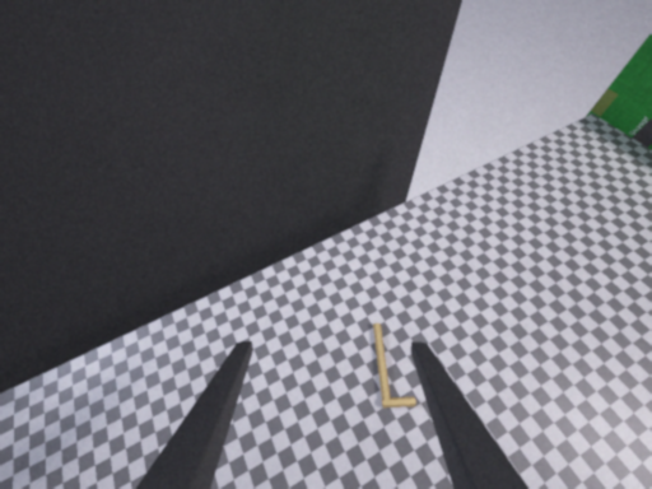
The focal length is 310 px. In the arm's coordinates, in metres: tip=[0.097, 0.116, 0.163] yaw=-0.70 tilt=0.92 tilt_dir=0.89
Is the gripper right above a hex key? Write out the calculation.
Hex key: at (383, 377)
Where the gripper would land if it went straight down: (338, 393)
Error right in the picture ≈ 0.046 m
Error up in the picture ≈ 0.014 m
Picture right, in the arm's axes = (cos(yaw), sin(yaw)) = (cos(-0.70), sin(-0.70)) = (0.765, -0.644)
Picture up, in the arm's axes = (-sin(yaw), cos(yaw)) = (0.644, 0.765)
Move = error right × picture right + error up × picture up = 0.046 × (0.765, -0.644) + 0.014 × (0.644, 0.765) = (0.044, -0.019) m
Target = tip + move = (0.097, 0.116) + (0.044, -0.019) = (0.141, 0.097) m
Length of the move = √(0.044² + (-0.019)²) = 0.048 m
Lined up (within 0.02 m)? 0.048 ≥ 0.02, so no
